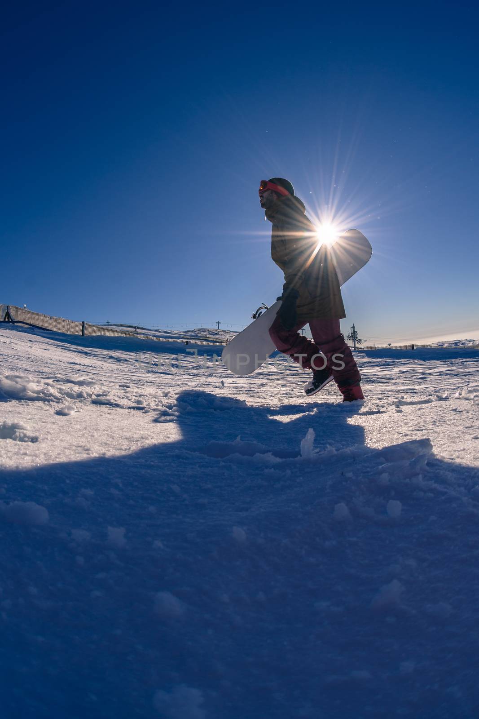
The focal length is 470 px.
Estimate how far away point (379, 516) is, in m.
1.394
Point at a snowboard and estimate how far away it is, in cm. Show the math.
Location: (257, 331)
Edge pixels: (228, 367), (365, 238)
Span in the image = √((365 - 228)² + (367 - 238)²) = 188 px
True span ≈ 149.3 cm
Depth = focal length · true span / span in the image = 470 · 149.3 / 188 = 373.2 cm
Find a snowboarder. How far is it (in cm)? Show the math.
Location: (306, 294)
Edge pixels: (274, 178), (343, 400)
Span in the image = √((343 - 274)² + (400 - 178)²) = 232 px
True span ≈ 167.2 cm
Depth = focal length · true span / span in the image = 470 · 167.2 / 232 = 338.7 cm
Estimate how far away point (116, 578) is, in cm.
123.2
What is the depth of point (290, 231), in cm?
341.7
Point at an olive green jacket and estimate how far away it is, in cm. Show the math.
Location: (304, 261)
Edge pixels: (279, 197), (328, 318)
Span in the image = √((328 - 279)² + (318 - 197)²) = 131 px
True span ≈ 93.5 cm
Depth = focal length · true span / span in the image = 470 · 93.5 / 131 = 335.5 cm
